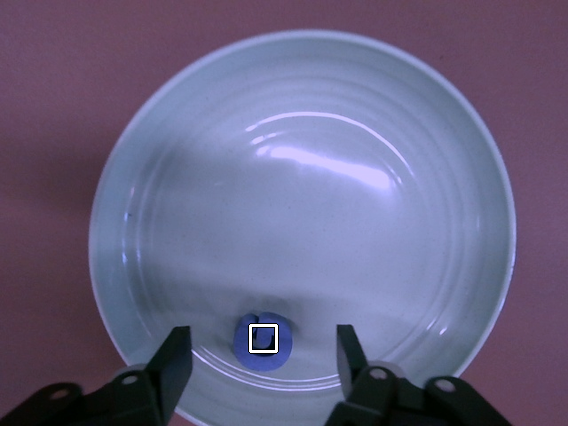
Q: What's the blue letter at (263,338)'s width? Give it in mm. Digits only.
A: 30
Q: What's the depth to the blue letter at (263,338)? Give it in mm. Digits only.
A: 178
